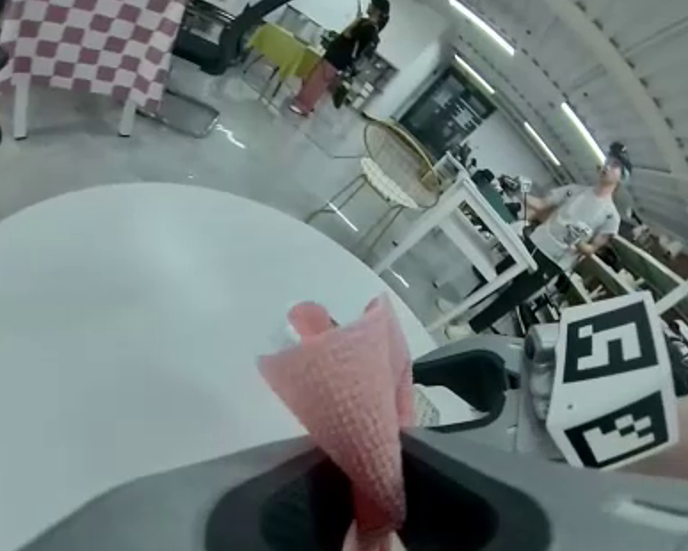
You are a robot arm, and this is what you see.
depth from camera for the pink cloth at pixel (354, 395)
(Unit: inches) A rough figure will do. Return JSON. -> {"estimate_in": 3}
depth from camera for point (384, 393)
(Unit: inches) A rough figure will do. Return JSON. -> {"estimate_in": 3}
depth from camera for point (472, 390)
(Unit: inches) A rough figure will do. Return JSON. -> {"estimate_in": 8}
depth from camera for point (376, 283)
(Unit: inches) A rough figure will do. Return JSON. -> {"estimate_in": 14}
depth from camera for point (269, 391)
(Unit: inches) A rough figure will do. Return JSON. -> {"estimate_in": 7}
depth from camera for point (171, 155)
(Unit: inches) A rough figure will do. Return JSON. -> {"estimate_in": 48}
